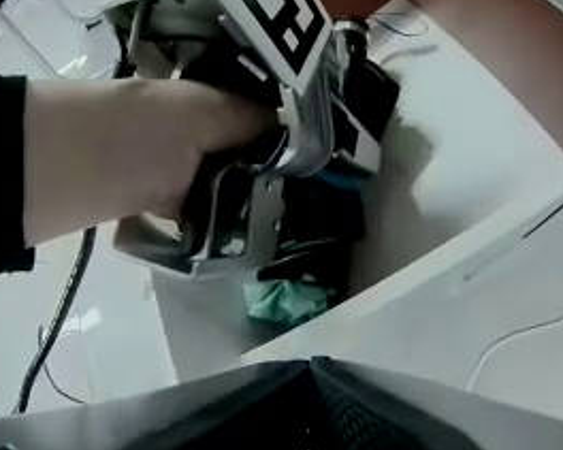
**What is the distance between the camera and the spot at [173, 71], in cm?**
16.2 centimeters.

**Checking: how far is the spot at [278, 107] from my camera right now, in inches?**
5.9 inches.

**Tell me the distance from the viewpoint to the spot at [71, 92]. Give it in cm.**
10.5 centimeters.

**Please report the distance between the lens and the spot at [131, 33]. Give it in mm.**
128 millimeters.

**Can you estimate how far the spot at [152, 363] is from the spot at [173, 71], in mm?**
495 millimeters.

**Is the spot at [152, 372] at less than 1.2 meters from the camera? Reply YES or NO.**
YES.

